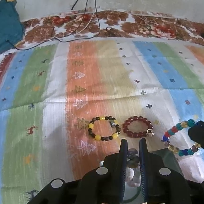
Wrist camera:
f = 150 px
Q: What depth would a depth sensor at the camera report for the surface at (62, 47)?
A: approx. 24 in
Q: Estimate how far from the lens the surface at (155, 98) is.
A: approx. 16 in
Q: how far between the surface at (37, 14) and the small metal charm @ (150, 132)
A: approx. 42 in
Q: I'd like the distance from the camera to the brown floral bedspread @ (153, 26).
A: approx. 32 in
Q: What's the length of the vector from the surface at (155, 98) to the brown floral bedspread @ (153, 26)?
A: approx. 26 in
Q: Quick check: how far is the surface at (111, 58) from the surface at (62, 47)?
A: approx. 10 in
Q: Tell me: the small metal charm @ (150, 132) or the surface at (37, 14), which is nearer the camera?
A: the small metal charm @ (150, 132)
